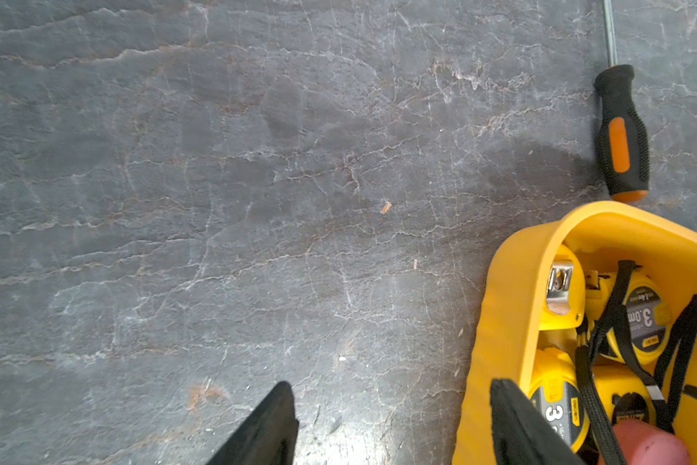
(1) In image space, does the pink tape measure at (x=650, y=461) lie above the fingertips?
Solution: no
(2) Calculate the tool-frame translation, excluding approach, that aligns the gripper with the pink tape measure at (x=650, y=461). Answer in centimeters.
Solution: 15.6 cm to the right; 11.3 cm down
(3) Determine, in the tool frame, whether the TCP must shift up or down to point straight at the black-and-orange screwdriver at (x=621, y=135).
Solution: up
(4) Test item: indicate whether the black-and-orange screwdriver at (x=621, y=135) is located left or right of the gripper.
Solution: right
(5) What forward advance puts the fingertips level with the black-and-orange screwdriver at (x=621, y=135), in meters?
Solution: about 0.165 m
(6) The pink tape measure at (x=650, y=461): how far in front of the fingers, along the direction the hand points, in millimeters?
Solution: about 43 mm
